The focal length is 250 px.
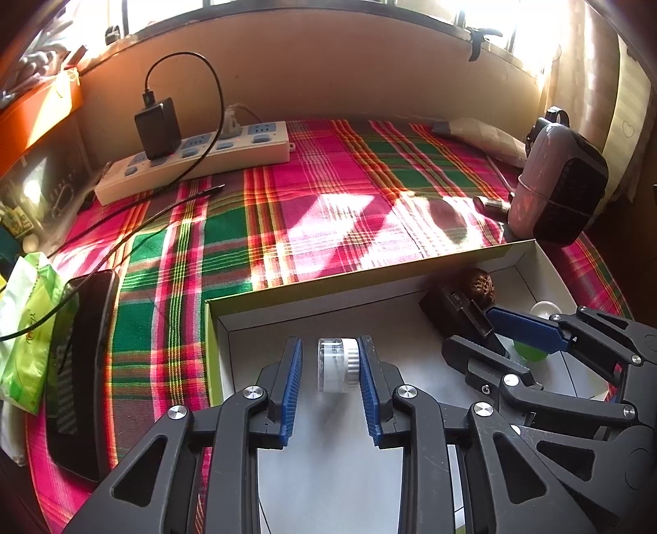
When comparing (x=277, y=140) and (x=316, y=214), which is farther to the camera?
(x=277, y=140)

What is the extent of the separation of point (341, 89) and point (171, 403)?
440mm

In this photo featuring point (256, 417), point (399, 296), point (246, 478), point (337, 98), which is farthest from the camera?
point (337, 98)

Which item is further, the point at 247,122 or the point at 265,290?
the point at 247,122

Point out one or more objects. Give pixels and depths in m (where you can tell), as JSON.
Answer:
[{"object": "small clear jar", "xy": [338, 364]}, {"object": "white box", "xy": [546, 267], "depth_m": 0.147}]

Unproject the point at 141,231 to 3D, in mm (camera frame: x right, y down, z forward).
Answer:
(-175, -45, 187)

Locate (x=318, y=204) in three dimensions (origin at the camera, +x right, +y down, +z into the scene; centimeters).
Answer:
(-0.9, -6.2, 20.5)

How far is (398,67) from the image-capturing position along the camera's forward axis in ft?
0.96

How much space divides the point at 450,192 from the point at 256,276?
22.1cm

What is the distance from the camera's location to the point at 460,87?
0.32 meters

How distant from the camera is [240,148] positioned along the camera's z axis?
0.746ft

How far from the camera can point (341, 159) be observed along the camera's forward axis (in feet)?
0.86

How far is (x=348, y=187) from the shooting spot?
0.757 ft

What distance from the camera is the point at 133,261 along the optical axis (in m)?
0.17

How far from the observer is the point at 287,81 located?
0.961ft

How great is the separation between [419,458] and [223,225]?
199mm

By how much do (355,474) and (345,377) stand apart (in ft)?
0.18

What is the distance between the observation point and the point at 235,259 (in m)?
0.17
